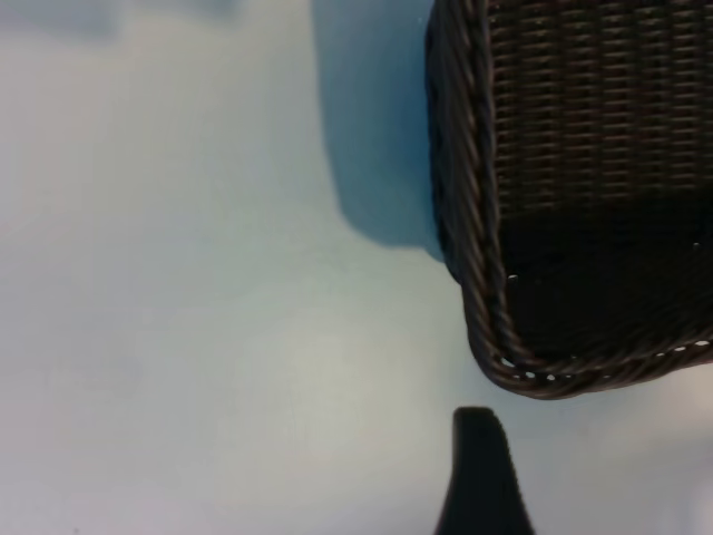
Estimate, in the real 3D scene, the distance from point <476, 255> to point <152, 21>. (in meters) Digits only.
Answer: 0.116
In three-dimensional space, how far apart are point <232, 255> and point <276, 487>? (in meters) Digits only.
Answer: 0.094
I'd like the distance from the camera to point <276, 487>. (in meters) Digits only.
Answer: 0.222
